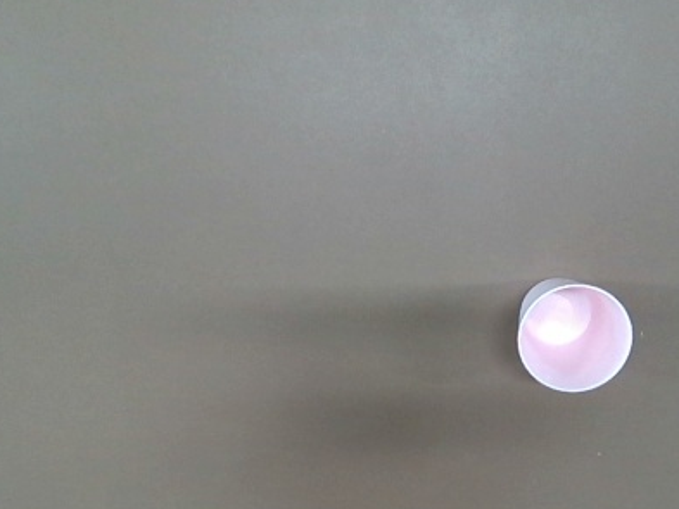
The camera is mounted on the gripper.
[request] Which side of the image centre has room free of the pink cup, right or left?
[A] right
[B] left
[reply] B
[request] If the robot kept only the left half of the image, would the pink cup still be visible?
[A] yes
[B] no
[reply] B
